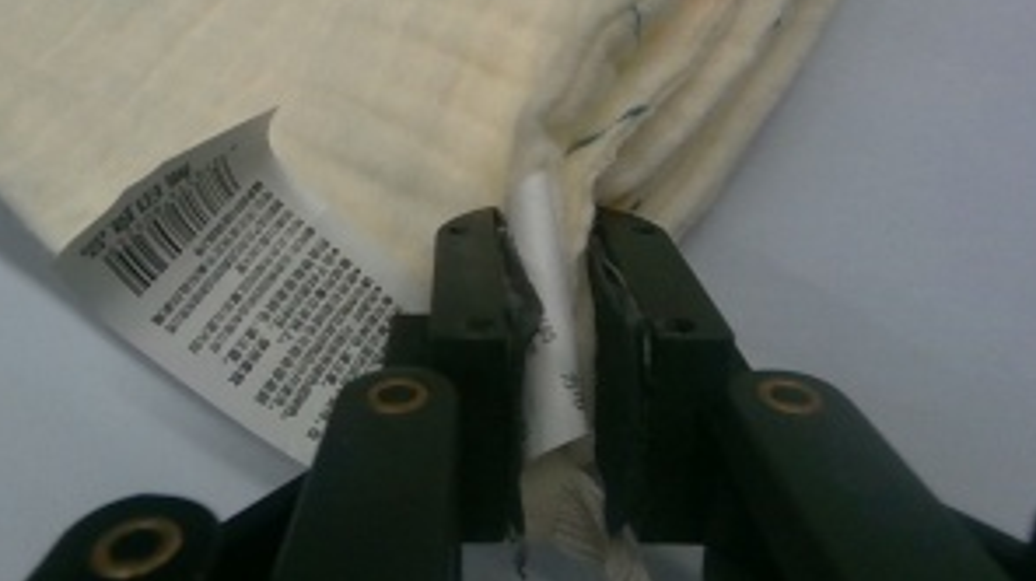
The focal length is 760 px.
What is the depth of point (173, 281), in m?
0.133
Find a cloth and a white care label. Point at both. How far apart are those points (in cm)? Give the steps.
Cloth: pixel (439, 5), depth: about 16.7 cm
White care label: pixel (236, 285), depth: about 13.5 cm
Difference across the image: about 6.9 cm
Depth difference = 16.7 - 13.5 = 3.2 cm
Straight-line distance = sqrt(difference across the image^2 + depth difference^2) = sqrt(6.9^2 + 3.2^2) = 7.6 cm
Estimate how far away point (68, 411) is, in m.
0.143
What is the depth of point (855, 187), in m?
0.136
